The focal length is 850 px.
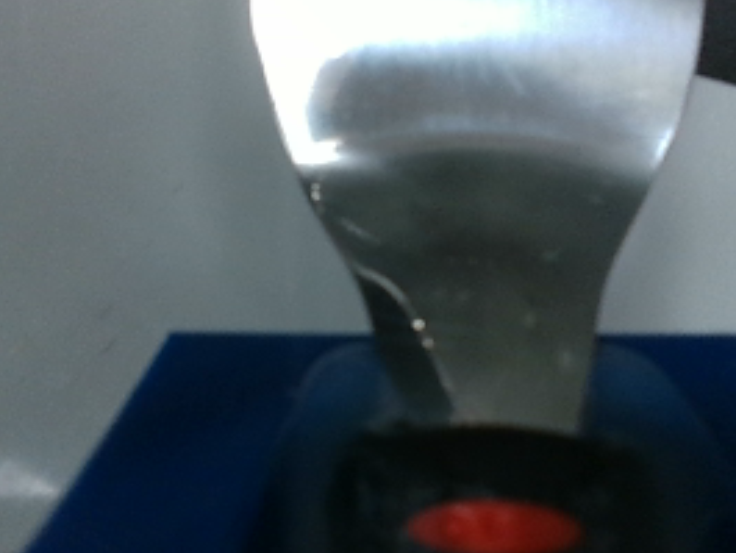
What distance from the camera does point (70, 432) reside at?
0.465ft

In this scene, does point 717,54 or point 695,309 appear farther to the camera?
point 717,54

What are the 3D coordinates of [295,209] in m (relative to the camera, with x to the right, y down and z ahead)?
(-0.014, -0.013, 0.161)

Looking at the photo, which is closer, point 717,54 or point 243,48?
point 243,48

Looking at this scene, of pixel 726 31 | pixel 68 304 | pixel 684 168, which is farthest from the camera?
pixel 726 31

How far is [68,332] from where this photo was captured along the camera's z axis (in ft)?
0.487

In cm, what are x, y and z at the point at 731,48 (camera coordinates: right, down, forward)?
(15.0, -9.4, 35.0)

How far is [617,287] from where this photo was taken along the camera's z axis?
0.520 ft

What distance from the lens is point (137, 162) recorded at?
163 millimetres

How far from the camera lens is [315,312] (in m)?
0.152

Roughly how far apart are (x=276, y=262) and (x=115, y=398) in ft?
0.119

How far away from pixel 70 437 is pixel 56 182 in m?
0.049

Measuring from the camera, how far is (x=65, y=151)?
16.3 centimetres

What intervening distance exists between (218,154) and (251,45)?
0.088 feet

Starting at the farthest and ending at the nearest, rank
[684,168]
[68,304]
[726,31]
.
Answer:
[726,31]
[684,168]
[68,304]

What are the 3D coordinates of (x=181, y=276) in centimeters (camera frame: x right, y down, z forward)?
(-3.3, 0.0, 15.4)

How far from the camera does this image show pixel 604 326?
155 millimetres

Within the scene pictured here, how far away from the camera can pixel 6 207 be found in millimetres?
158

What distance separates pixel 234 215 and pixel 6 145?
4.5 centimetres

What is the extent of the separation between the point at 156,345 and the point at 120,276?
0.59 inches

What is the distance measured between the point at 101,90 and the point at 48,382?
60mm

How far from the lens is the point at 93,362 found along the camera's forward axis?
0.481ft
